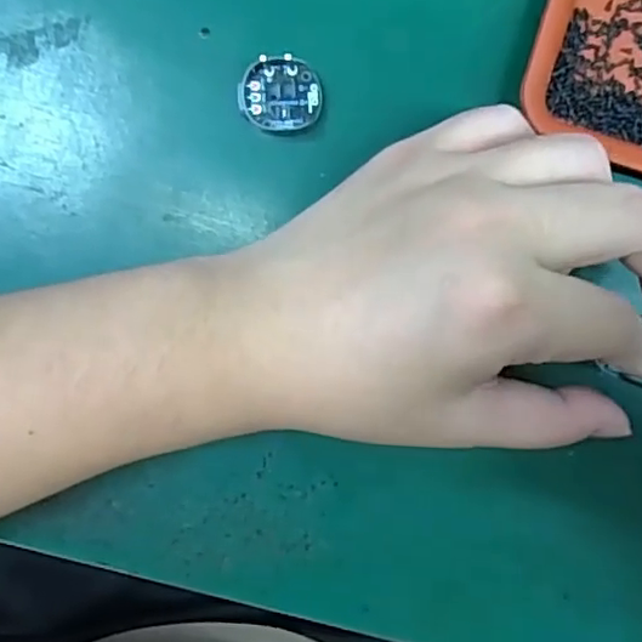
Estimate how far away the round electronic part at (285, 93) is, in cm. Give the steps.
Edges: (237, 94), (323, 94)
Real size: about 3.0 cm
Size in pixels = 323 - 237 = 86 px
Focal length: about 710 px
Depth = focal length * real size / size in pixels = 710 * 3.0 / 86 = 24.8 cm
